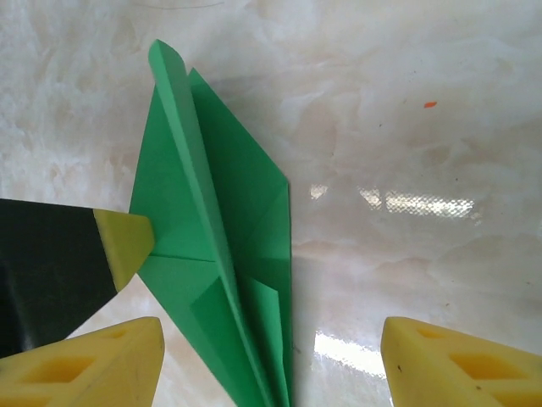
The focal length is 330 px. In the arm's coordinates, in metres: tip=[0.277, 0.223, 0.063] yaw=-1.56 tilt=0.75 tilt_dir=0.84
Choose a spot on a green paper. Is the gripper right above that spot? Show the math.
Green paper: pixel (230, 220)
Where the gripper would land: (347, 294)
Offset right in the image ≈ -0.061 m
Offset up in the image ≈ 0.032 m
Image right, in the arm's axes = (cos(yaw), sin(yaw)) = (cos(-1.56), sin(-1.56)) = (0.011, -1.000)
Image up, in the arm's axes = (-sin(yaw), cos(yaw)) = (1.000, 0.011)
Move = offset right × image right + offset up × image up = -0.061 × (0.011, -1.000) + 0.032 × (1.000, 0.011) = (0.031, 0.061) m
New position = tip + move = (0.277, 0.223) + (0.031, 0.061) = (0.308, 0.284) m
Length of the move = √(0.031² + 0.061²) = 0.068 m
Lined up (within 0.02 m)? 0.068 ≥ 0.02, so no
